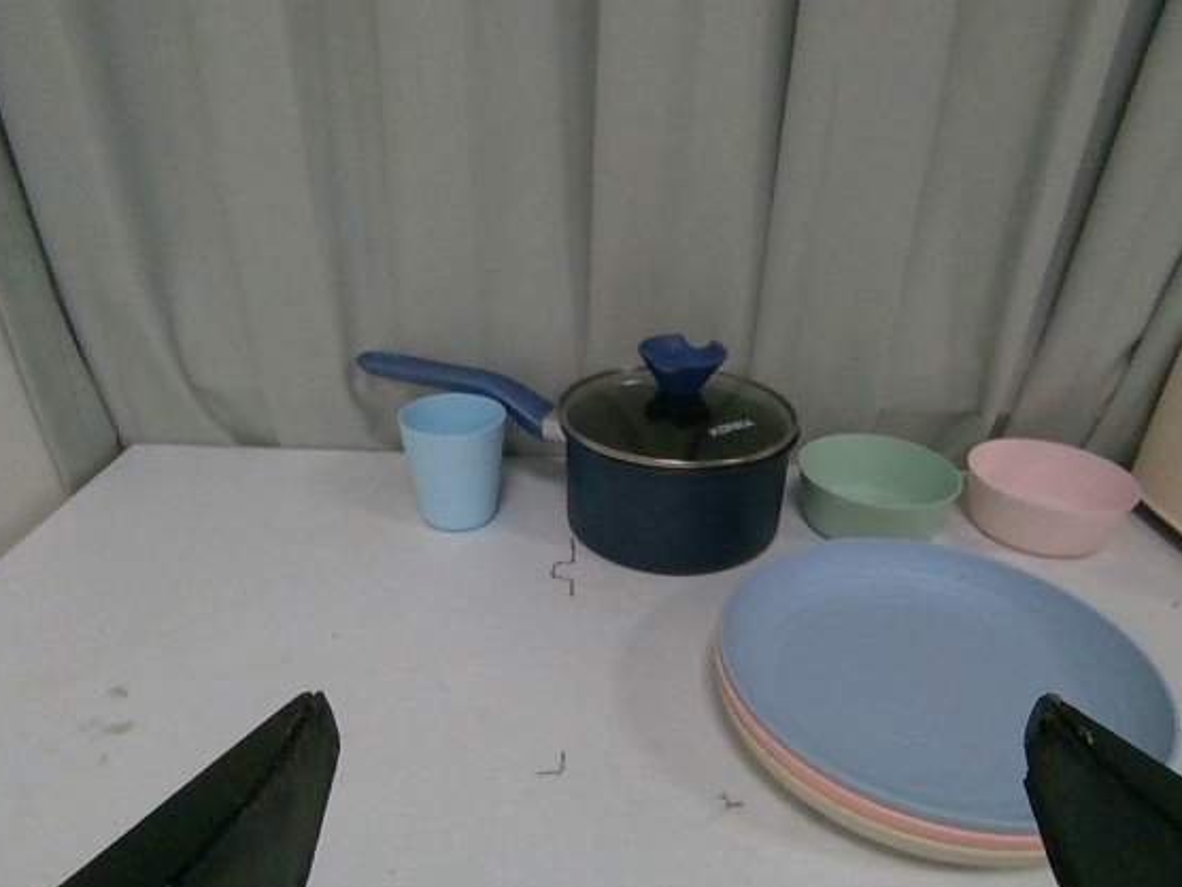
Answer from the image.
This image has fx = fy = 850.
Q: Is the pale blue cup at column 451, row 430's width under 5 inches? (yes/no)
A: yes
